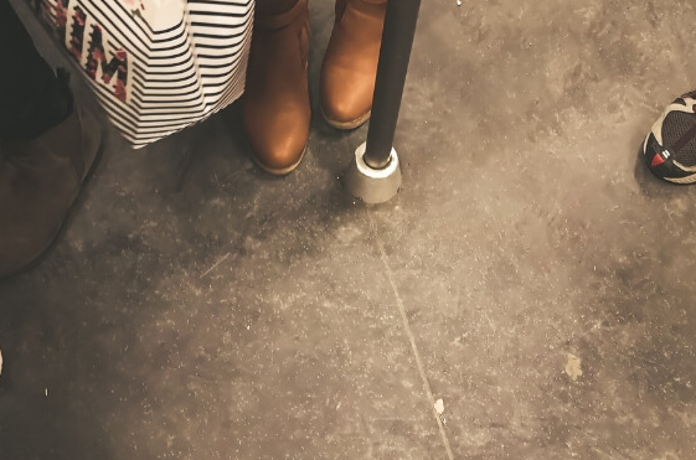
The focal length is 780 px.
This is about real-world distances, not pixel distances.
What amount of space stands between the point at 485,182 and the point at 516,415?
31 centimetres

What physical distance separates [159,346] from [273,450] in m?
0.19

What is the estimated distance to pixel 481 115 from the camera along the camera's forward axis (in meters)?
1.09

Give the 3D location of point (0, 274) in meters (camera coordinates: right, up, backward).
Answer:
(-0.42, -0.05, -0.98)

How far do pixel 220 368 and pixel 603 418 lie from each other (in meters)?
0.46

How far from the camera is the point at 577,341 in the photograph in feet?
3.17

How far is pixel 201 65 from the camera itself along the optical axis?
2.42ft

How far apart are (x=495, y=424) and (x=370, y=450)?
150 millimetres

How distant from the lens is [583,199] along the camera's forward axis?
1.04m

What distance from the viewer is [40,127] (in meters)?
0.90

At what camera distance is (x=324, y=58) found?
1.08 m

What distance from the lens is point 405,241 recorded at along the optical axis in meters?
1.01

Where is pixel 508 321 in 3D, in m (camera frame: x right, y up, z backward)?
(0.20, -0.11, -0.97)

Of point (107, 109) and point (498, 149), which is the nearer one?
point (107, 109)

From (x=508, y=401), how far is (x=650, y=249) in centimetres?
28

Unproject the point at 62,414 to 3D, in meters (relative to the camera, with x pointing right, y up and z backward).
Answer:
(-0.33, -0.21, -0.94)

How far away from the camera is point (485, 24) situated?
1155 mm

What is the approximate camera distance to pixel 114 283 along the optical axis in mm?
994

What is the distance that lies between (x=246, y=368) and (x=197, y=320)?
0.09 meters

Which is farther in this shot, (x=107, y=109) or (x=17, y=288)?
(x=17, y=288)
